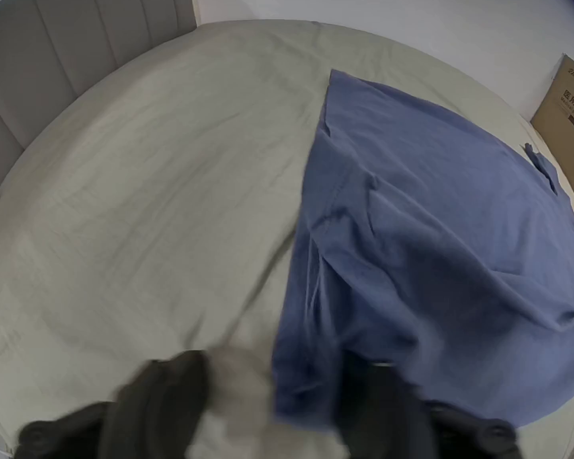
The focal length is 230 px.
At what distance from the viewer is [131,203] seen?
13.7 cm

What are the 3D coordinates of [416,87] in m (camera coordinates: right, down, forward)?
(0.214, -0.239, 0.292)

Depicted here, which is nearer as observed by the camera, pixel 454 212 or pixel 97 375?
pixel 97 375

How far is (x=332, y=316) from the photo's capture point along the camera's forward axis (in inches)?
5.22

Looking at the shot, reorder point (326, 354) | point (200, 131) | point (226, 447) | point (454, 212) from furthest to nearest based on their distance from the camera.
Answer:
1. point (200, 131)
2. point (454, 212)
3. point (326, 354)
4. point (226, 447)

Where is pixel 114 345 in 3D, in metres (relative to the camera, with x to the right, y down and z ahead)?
(-0.094, 0.061, 0.088)

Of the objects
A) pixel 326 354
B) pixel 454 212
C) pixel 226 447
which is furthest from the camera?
pixel 454 212

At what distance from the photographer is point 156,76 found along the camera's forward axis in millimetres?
271

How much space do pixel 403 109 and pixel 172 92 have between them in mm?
278

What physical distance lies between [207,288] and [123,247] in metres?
0.07

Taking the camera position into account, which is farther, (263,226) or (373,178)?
(373,178)

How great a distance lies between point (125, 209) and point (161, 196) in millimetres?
29

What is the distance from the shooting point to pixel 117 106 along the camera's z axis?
22.4cm

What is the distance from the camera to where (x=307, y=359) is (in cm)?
11.8

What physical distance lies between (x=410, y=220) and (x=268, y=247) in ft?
0.41

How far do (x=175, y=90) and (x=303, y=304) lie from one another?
0.29 metres

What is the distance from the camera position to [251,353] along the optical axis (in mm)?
95

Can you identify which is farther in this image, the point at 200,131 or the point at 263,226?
the point at 200,131

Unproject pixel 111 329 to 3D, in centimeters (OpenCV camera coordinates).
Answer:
(-9.8, 5.4, 9.2)

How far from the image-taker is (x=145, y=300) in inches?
4.07

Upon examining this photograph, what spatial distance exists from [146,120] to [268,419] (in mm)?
277

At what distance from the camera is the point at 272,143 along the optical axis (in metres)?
0.17

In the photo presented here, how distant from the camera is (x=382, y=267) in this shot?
15.7 cm
